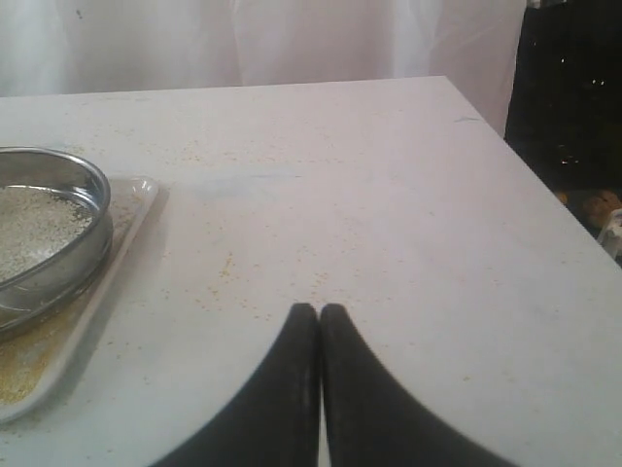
I'm wondering how far the sieve near (83, 248) is from pixel (539, 144). I need it in centimeters.

156.8 cm

i need the depth for pixel (104, 86)
I need it in centimeters.

73.8 cm

What's the depth of the tray in this frame in centimeters?

45.9 cm

